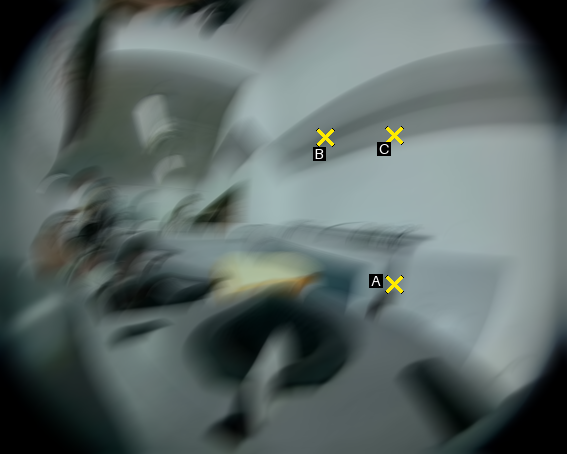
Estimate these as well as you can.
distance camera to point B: 58.7 cm
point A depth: 9.5 cm
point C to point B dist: 33.0 cm
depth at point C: 34.1 cm
